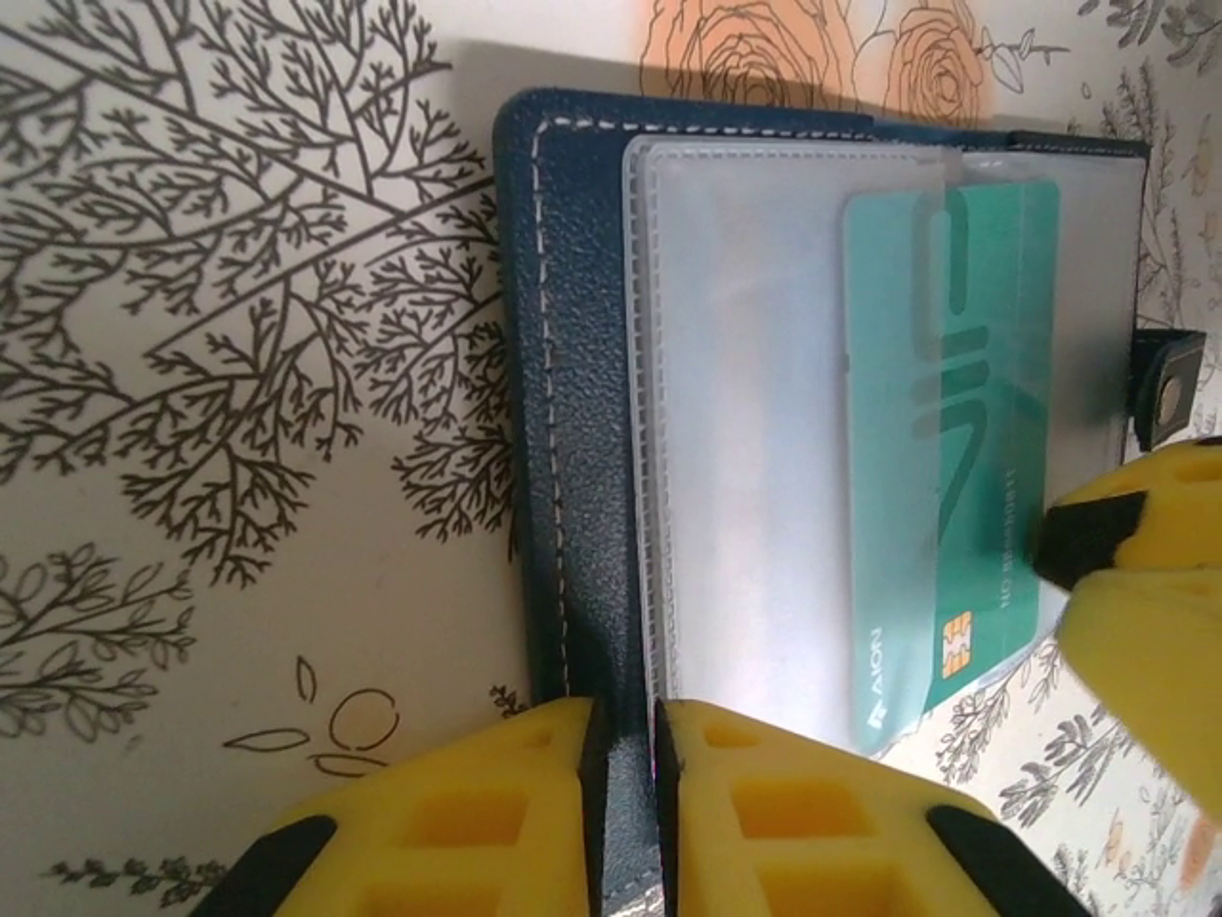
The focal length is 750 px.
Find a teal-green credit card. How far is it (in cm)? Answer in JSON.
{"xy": [948, 272], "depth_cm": 11.4}
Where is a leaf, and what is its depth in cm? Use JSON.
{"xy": [270, 740], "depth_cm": 7.5}
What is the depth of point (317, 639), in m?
0.076
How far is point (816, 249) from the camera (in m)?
0.096
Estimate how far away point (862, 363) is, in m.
0.105
